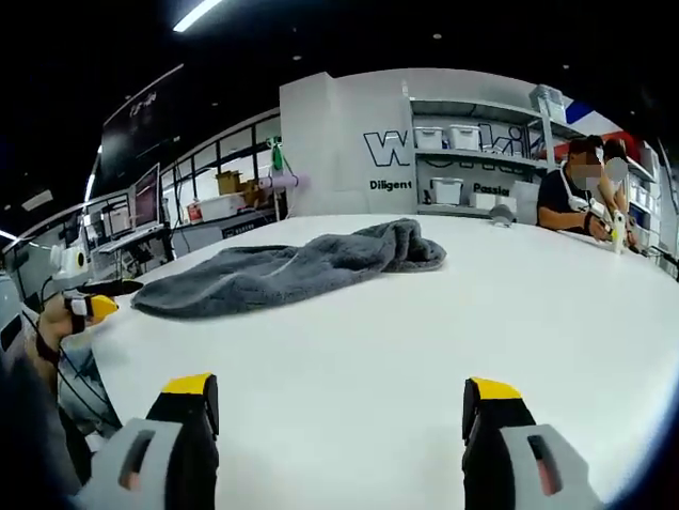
Looking through the camera, the surface at (435, 412) is about 12 cm away.
Between the surface at (207, 192) and the surface at (322, 179), the one closer to the camera is the surface at (322, 179).
The distance of the surface at (384, 96) from the surface at (363, 141) is about 79 cm.
